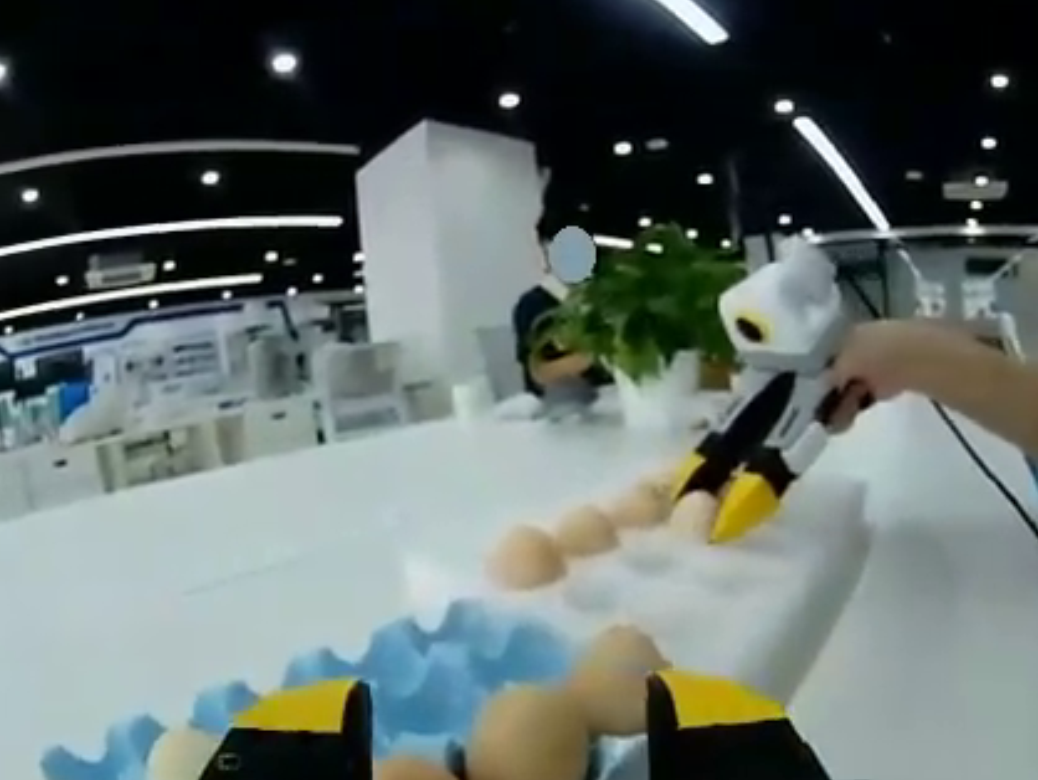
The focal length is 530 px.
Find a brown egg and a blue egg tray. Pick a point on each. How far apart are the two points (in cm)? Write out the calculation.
Brown egg: pixel (522, 565), depth ≈ 28.8 cm
Blue egg tray: pixel (435, 676), depth ≈ 20.6 cm
Offset in the image plane ≈ 5.0 cm
Depth offset = 28.8 - 20.6 = 8.2 cm
Total distance = √(offset in the image plane² + depth offset²) = √(5.0² + 8.2²) = 9.6 cm
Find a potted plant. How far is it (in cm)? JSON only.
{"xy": [639, 316], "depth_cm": 76.0}
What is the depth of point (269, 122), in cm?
311.0
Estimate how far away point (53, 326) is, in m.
4.207
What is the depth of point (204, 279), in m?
5.048
